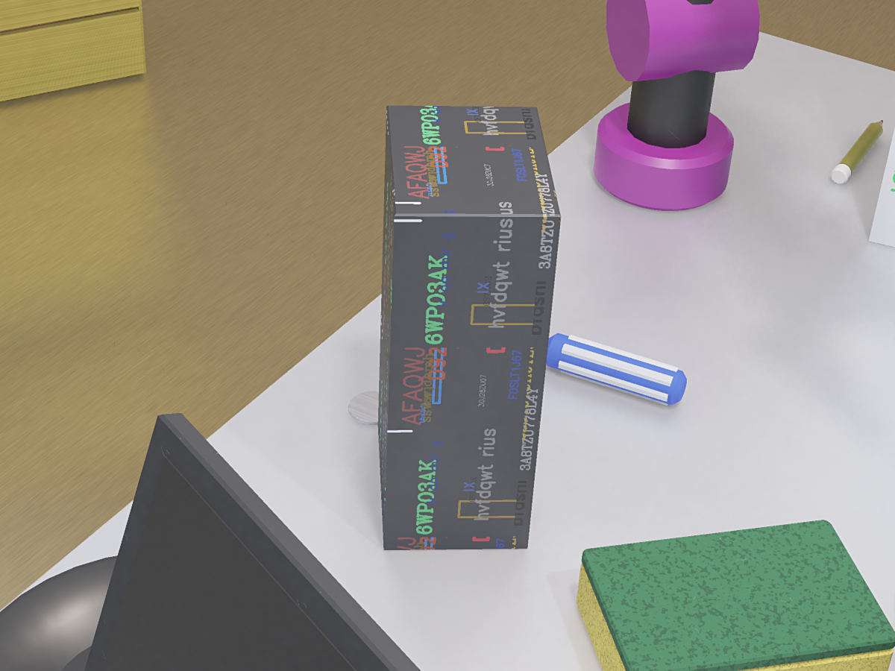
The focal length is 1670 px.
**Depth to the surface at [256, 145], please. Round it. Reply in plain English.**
267 centimetres from the camera.

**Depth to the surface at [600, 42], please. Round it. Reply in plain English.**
302 centimetres from the camera.

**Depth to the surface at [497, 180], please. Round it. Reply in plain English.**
66 centimetres from the camera.

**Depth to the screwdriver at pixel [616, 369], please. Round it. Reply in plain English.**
84 centimetres from the camera.

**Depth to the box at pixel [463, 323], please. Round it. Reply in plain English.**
67 centimetres from the camera.

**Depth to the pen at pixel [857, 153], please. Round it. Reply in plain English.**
104 centimetres from the camera.

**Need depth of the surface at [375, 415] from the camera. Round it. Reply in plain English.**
That's 82 centimetres.

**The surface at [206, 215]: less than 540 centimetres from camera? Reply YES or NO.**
YES

